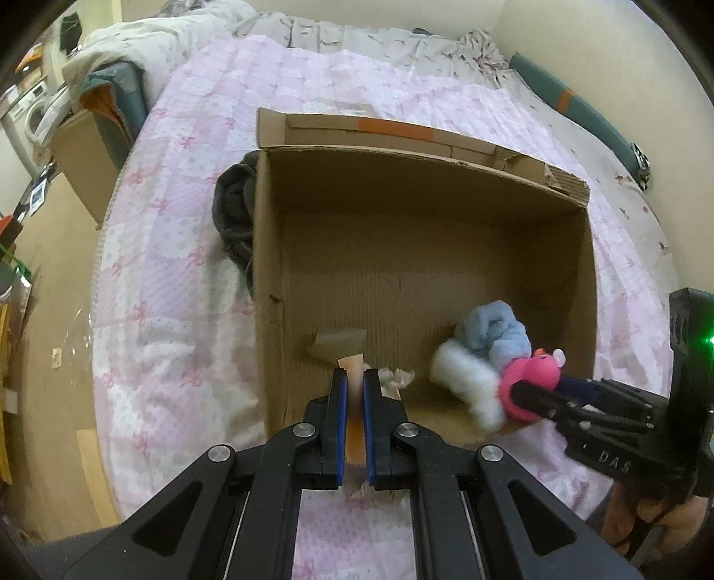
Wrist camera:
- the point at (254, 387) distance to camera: 21.8 cm
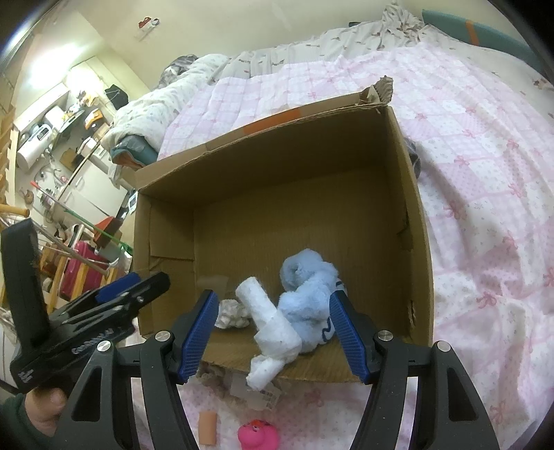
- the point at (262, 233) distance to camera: 25.8 cm
